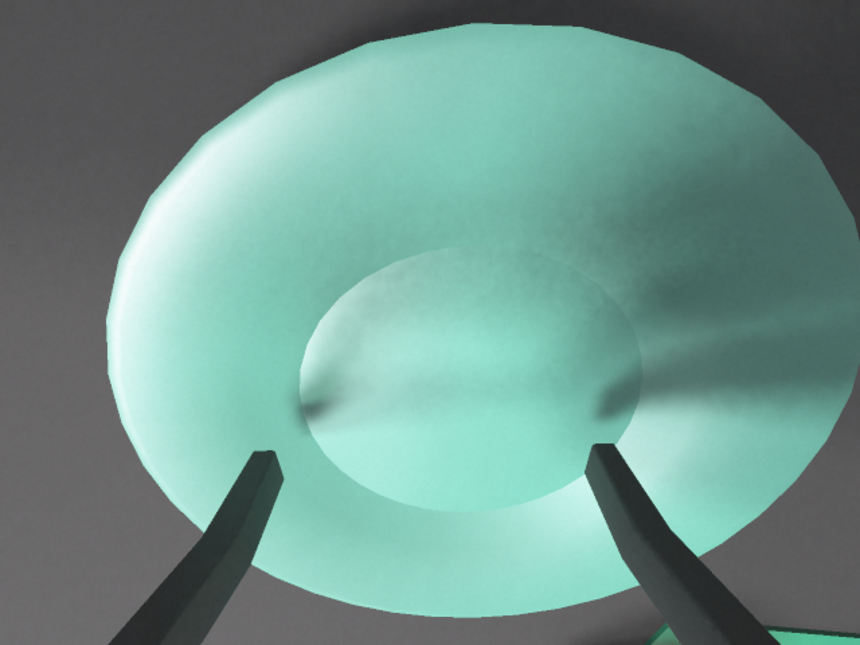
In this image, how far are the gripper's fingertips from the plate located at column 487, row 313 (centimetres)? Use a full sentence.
The Euclidean distance from the gripper fingertips to the plate located at column 487, row 313 is 4.5 cm.
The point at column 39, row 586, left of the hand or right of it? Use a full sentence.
With the gripper as reference, the point at column 39, row 586 sits to the left.
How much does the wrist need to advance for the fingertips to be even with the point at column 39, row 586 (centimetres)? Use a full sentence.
Depth-wise, along the approach, the point at column 39, row 586 lies in front of the fingers by 2.1 cm.
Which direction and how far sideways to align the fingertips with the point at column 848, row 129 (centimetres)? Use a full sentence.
To line the gripper up with the point at column 848, row 129, it needs to move 9.1 cm to the right.
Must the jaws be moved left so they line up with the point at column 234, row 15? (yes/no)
yes
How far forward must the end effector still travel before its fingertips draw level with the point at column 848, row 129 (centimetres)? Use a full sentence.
Projected onto the approach axis, the distance from the fingertips to the point at column 848, row 129 comes to 1.9 cm.
